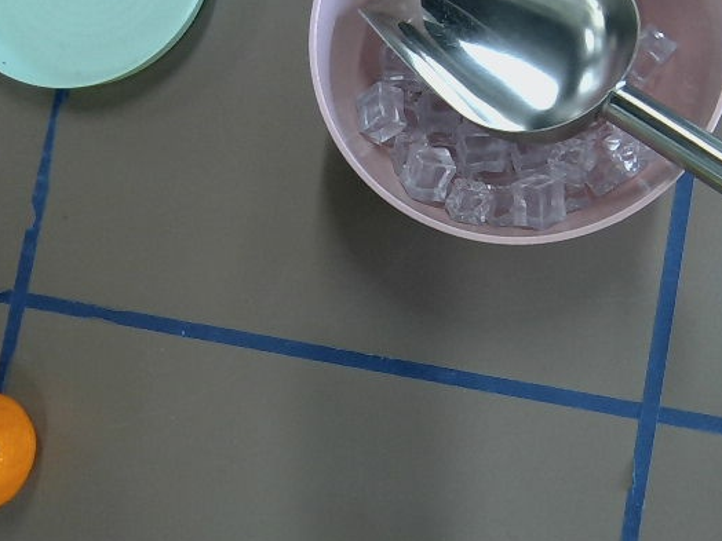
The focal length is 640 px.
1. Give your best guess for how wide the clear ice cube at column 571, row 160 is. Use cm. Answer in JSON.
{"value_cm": 2.3}
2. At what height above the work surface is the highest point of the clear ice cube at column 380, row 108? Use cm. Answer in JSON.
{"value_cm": 6.0}
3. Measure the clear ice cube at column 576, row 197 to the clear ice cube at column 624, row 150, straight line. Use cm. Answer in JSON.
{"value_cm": 3.4}
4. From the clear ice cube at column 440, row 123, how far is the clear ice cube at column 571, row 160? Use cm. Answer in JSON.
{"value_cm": 7.3}
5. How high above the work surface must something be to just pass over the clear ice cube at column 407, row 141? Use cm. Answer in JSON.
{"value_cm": 5.0}
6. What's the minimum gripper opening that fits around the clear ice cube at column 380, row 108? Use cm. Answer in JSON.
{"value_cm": 2.4}
